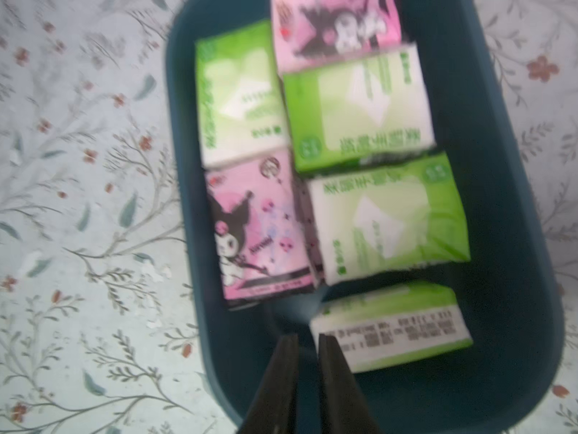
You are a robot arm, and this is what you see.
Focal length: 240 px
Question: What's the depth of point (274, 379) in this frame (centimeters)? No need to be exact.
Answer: Around 7 centimeters

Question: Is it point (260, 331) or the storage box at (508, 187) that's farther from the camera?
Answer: Point (260, 331)

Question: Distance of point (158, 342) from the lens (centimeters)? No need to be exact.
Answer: Around 21 centimeters

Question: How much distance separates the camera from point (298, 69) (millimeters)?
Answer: Around 131 millimeters

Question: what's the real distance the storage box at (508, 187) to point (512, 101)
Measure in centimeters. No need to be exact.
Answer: Around 10 centimeters

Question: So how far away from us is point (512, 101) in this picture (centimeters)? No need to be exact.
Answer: Around 16 centimeters

